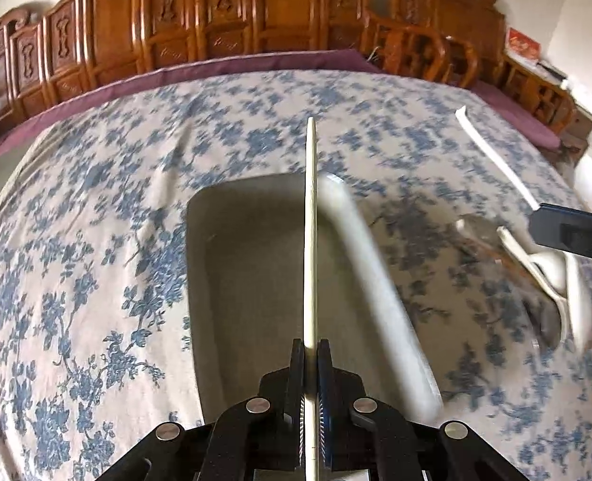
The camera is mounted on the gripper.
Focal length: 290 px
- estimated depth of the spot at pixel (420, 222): 0.28 m
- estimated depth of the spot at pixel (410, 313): 0.21 m
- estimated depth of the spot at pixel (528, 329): 0.20 m
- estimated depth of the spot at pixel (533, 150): 0.46 m
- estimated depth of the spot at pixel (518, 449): 0.14 m
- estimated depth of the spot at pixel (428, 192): 0.31 m
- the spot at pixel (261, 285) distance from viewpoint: 0.22 m
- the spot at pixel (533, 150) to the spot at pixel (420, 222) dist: 0.46 m
